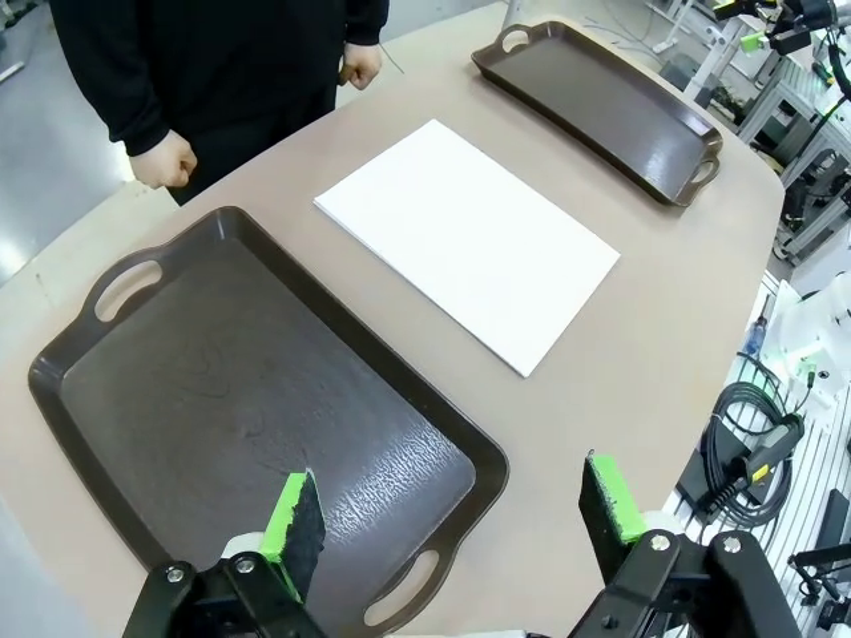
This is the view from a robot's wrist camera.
How far is the documents at x=468, y=238 from me, looking through this camera?
0.528 m.
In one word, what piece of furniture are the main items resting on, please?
Table
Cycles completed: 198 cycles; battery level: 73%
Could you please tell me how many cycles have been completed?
198 cycles have been completed.
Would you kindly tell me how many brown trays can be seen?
There are two brown trays.
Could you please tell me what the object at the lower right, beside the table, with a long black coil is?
It is a coiled black cable.
